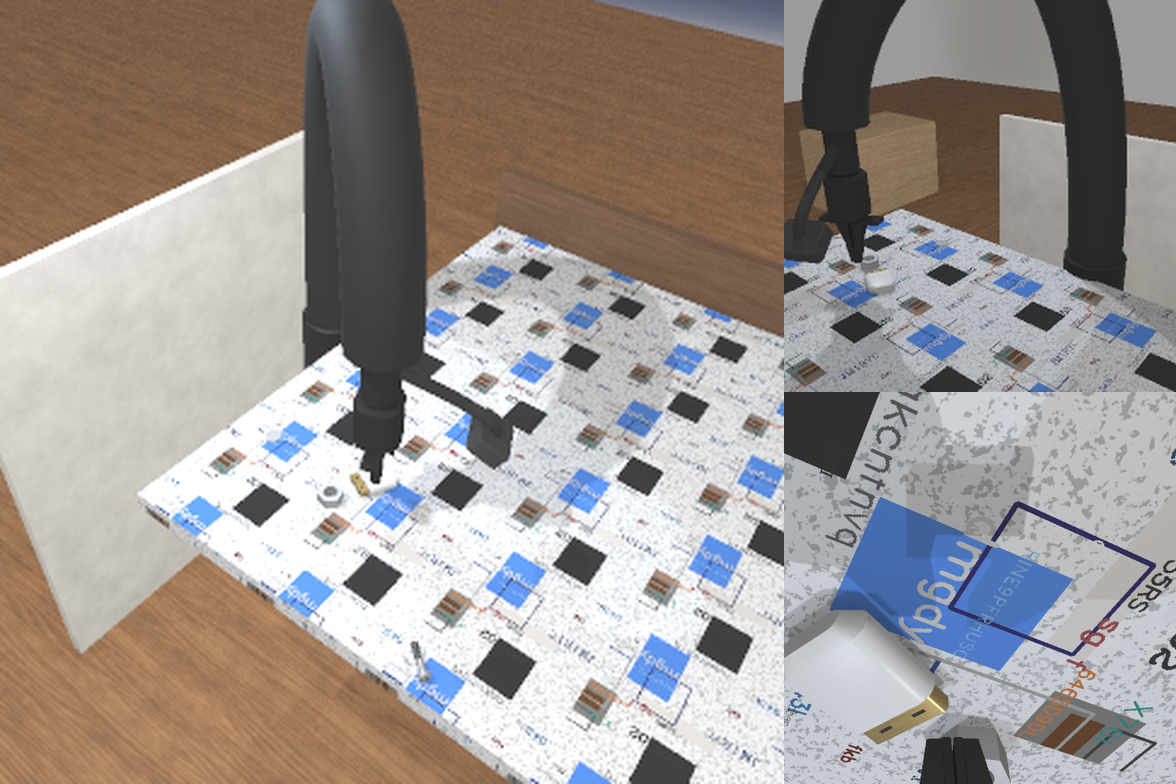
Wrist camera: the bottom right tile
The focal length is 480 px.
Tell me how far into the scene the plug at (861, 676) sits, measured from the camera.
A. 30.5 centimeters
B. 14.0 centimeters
B
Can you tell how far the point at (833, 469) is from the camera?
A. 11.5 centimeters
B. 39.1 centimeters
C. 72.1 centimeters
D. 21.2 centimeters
A
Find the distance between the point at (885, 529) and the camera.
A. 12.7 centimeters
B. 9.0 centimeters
A
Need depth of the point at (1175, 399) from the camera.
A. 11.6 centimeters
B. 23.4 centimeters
A
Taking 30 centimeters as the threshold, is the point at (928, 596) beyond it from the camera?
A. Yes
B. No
B
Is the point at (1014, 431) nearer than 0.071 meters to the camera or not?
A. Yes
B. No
B
